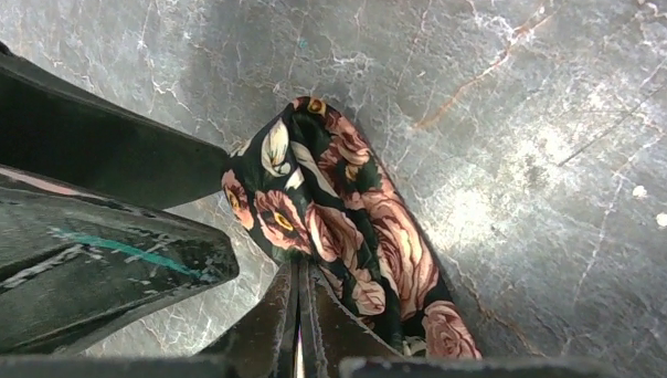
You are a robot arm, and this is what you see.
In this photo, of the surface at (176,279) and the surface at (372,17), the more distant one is the surface at (372,17).
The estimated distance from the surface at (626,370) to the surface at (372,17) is 11 centimeters.
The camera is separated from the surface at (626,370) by 11 centimeters.
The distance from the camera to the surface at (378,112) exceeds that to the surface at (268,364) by 8 centimeters.
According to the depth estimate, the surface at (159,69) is 22 centimeters from the camera.
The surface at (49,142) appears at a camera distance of 14 centimeters.
